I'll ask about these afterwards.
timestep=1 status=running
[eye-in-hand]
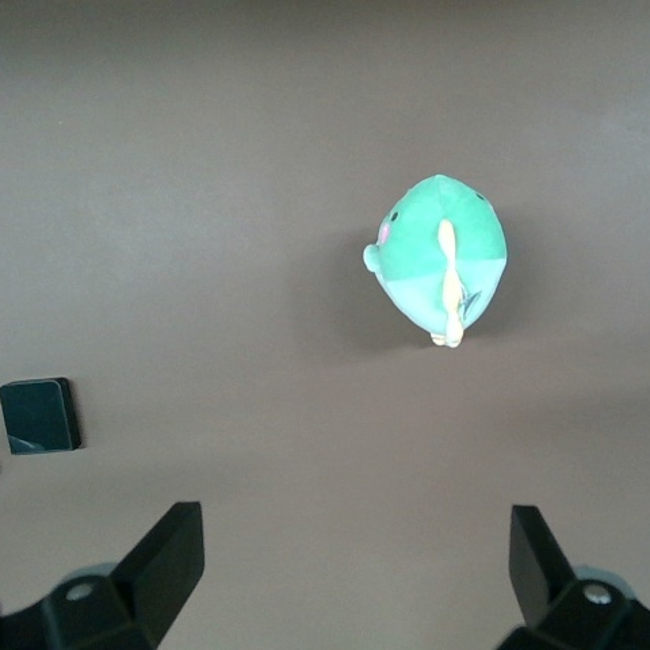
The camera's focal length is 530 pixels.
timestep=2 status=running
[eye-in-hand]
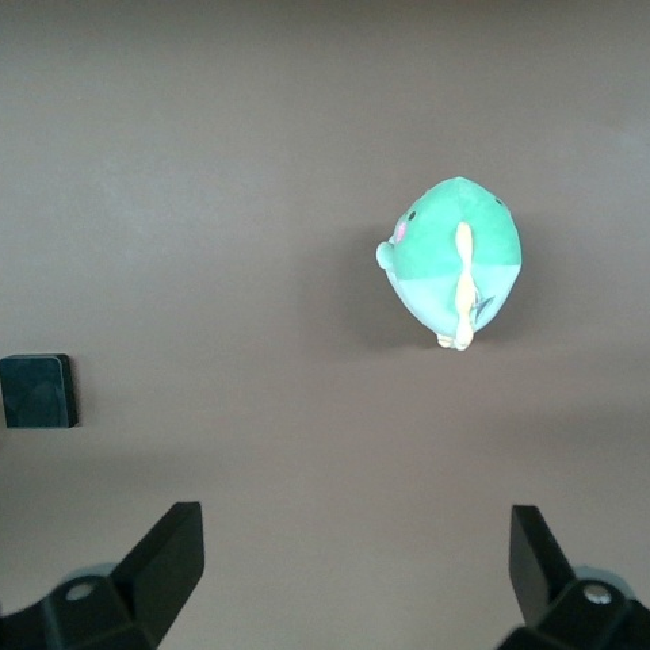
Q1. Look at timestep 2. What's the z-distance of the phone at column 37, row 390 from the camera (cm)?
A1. 58.2 cm

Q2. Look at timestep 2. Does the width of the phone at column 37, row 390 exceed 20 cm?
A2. No

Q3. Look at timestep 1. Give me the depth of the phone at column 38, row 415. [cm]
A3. 58.6 cm

